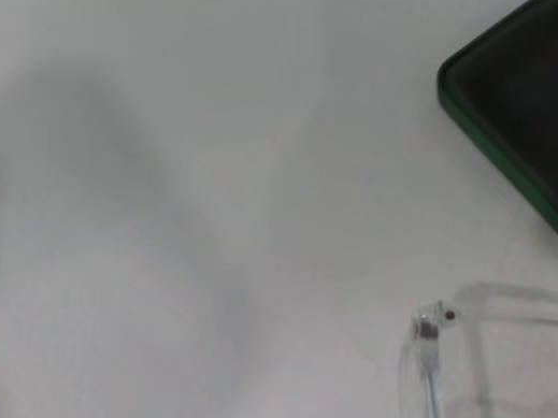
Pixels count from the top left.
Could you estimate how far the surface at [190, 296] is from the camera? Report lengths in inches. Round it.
9 inches

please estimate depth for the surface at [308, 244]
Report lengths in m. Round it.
0.23 meters

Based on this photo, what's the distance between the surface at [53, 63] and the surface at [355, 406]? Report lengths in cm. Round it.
20 centimeters

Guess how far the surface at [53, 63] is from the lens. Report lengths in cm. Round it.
29 centimeters

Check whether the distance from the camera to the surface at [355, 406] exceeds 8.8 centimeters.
yes

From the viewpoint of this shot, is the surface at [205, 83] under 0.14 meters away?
no

